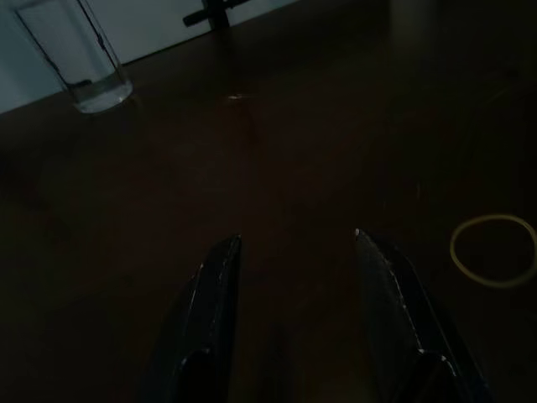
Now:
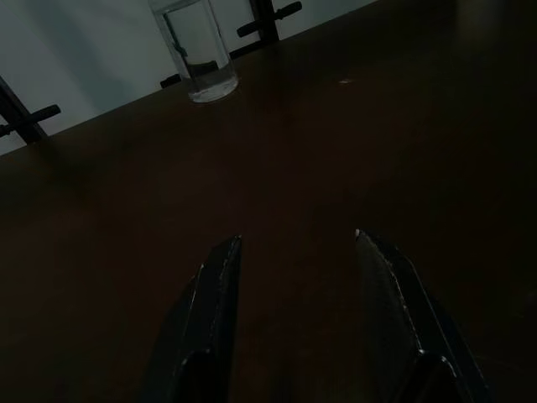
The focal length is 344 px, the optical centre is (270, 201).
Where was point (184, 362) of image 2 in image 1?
on the gripper
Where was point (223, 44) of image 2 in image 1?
[103, 49]
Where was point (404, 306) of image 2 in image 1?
on the gripper
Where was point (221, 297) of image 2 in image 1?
on the gripper
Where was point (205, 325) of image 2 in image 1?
on the gripper
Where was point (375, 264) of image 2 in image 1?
on the gripper
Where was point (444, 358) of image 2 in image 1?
on the gripper
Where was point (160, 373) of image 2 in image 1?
on the gripper
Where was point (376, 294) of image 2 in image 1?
on the gripper
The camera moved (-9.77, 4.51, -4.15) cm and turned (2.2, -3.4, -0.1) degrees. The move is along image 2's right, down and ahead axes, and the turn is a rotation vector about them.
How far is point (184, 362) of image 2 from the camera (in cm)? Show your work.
Match in image 1: it moves with the camera, so can't triangulate
Depth ~ 6.3 cm
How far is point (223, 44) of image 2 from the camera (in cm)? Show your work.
Match in image 1: (103, 49)
Lens distortion: small
With the camera's turn undone = (103, 49) rotated by (-2.2, 3.4, 0.1) degrees = (130, 68)
Shift in x = 130 - 223 = -93 px
Pixels from centre = 130 - 270 = -140 px
Depth = (focal length * move right - pixels from centre * move ahead) / shift = (344 * (-9.77) - (-140) * (-4.15)) / (-93) = (-3360.88 - 581) / (-93) = -3941.88 / (-93) = 42.4 cm
